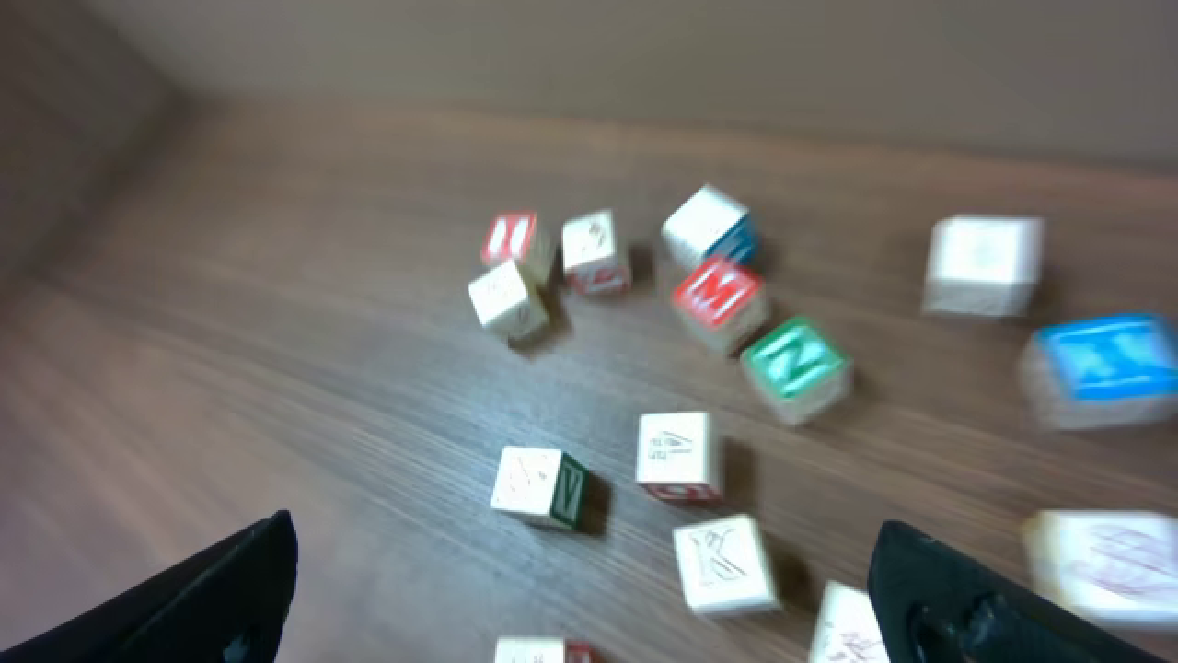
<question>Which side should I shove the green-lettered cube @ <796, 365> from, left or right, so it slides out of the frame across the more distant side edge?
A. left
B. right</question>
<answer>B</answer>
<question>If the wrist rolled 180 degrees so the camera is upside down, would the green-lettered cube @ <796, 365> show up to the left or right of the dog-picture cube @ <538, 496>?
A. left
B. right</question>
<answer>A</answer>
